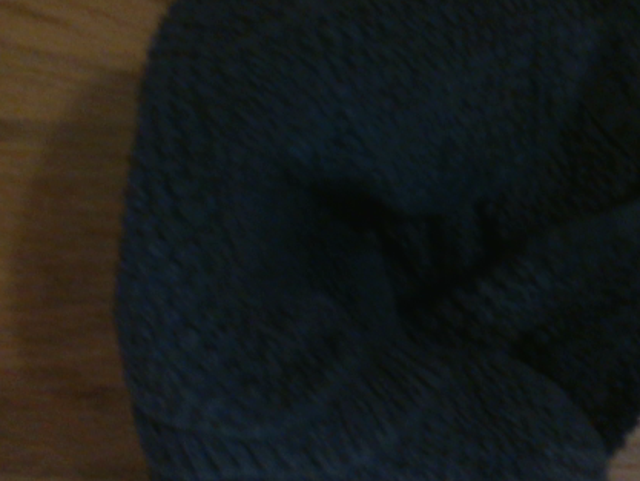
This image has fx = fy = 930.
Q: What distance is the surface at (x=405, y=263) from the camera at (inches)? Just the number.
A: 9.0
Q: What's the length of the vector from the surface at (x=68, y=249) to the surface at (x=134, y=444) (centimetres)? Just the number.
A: 5.8
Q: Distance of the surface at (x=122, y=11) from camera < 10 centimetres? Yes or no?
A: no
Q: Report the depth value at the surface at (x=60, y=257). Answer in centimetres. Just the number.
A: 27.0
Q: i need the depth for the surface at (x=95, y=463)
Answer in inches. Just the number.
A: 10.2
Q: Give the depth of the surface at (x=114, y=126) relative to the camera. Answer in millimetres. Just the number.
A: 275
